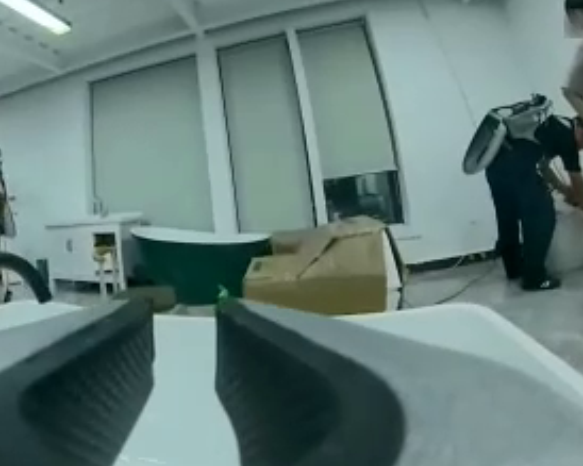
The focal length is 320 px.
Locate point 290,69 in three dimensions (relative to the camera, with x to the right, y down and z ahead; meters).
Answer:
(0.063, -1.703, 3.168)

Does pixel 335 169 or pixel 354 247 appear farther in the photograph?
pixel 335 169

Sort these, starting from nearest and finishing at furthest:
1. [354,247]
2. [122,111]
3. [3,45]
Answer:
[354,247] < [3,45] < [122,111]

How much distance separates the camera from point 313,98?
3200mm

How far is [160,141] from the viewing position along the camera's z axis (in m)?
3.313

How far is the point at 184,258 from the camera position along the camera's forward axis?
268.1cm

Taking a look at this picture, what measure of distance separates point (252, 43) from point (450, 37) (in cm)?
211.3

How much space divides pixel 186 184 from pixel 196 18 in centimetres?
185.7

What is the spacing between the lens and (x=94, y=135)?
131.98 inches

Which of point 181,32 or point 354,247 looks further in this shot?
point 181,32

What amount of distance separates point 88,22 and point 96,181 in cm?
196.1

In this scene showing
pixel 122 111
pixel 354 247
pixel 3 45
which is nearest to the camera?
pixel 354 247

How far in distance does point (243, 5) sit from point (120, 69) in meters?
1.734

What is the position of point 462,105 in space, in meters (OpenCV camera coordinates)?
(1.744, -1.133, 3.026)

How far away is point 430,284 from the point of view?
2.849m

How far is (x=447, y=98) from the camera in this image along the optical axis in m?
3.035

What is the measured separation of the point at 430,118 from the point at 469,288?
157.8 centimetres

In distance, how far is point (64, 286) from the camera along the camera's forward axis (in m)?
3.140

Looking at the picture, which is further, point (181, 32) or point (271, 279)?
point (181, 32)

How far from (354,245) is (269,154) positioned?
6.029 ft

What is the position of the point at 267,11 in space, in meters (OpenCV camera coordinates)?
(-0.126, -2.231, 2.817)

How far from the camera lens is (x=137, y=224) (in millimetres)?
3243

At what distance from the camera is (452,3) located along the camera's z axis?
9.459 feet
